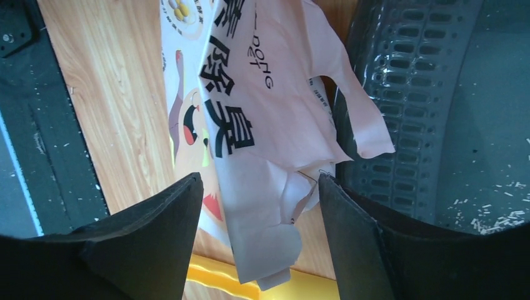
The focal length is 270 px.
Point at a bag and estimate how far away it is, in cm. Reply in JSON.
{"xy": [247, 48], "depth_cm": 12.8}
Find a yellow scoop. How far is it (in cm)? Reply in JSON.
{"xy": [212, 273], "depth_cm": 28.6}
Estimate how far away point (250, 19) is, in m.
0.127
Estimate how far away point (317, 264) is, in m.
0.276
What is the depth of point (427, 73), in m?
0.171
